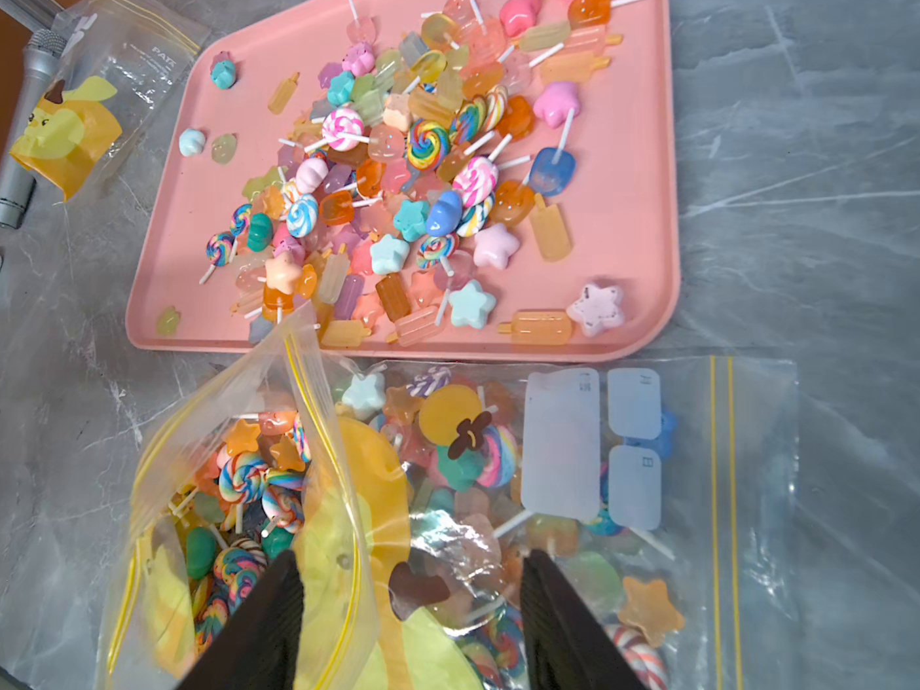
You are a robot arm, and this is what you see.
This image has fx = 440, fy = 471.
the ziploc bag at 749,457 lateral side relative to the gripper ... Right
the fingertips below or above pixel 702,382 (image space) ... Below
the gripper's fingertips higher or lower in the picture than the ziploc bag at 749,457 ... Lower
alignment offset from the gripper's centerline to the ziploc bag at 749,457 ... 12.7 cm right; 2.9 cm down
